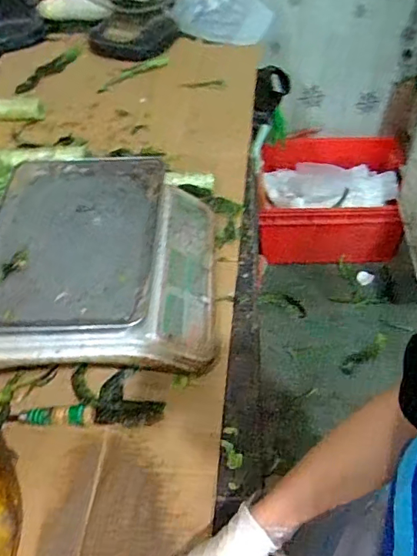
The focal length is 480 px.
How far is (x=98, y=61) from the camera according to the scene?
3.672ft

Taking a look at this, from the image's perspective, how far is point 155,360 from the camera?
62.4 centimetres

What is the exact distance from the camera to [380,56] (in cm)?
125.6

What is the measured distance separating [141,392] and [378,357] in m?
0.969

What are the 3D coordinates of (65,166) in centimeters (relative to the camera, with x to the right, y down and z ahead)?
(-22.1, -17.3, 77.9)

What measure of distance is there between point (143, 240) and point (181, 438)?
0.894 feet

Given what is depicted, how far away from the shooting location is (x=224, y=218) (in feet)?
2.700

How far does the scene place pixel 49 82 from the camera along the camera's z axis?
3.391 ft

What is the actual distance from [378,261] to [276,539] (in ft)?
4.062

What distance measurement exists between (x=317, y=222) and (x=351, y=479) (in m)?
1.121

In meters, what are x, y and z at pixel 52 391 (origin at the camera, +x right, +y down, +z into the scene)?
(-0.212, 0.156, 0.672)

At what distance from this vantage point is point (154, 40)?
1.109 meters

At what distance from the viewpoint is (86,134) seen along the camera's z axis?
99.2cm

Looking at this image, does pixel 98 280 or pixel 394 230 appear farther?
pixel 394 230

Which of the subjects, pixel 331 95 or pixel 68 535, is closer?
pixel 68 535

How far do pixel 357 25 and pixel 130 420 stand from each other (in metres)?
1.107

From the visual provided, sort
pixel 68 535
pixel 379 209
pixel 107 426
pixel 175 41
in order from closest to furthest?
1. pixel 68 535
2. pixel 107 426
3. pixel 175 41
4. pixel 379 209

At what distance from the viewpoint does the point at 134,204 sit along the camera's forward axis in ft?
2.383

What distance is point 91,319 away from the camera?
60.2 centimetres

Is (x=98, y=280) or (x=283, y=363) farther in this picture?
(x=283, y=363)

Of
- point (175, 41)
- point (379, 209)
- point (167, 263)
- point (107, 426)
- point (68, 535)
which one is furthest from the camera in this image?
point (379, 209)

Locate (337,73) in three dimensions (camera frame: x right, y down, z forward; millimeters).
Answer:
(362, -571, 1337)

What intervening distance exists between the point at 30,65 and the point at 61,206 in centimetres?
51.5
